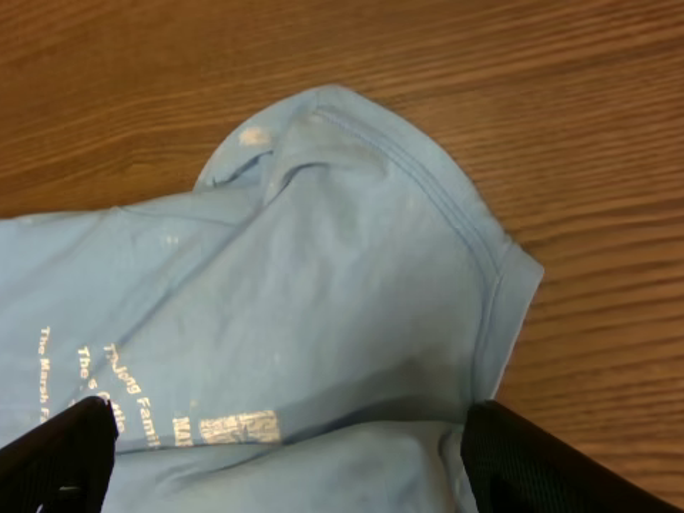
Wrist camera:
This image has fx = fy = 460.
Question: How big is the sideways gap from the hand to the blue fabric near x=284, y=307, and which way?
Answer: left 0.3 centimetres

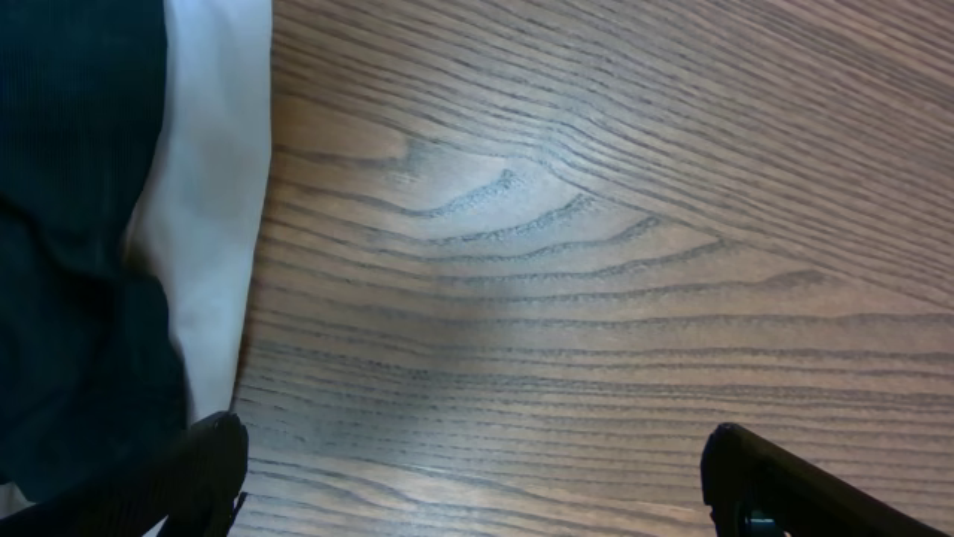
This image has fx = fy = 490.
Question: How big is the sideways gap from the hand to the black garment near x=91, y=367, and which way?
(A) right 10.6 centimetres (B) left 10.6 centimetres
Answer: B

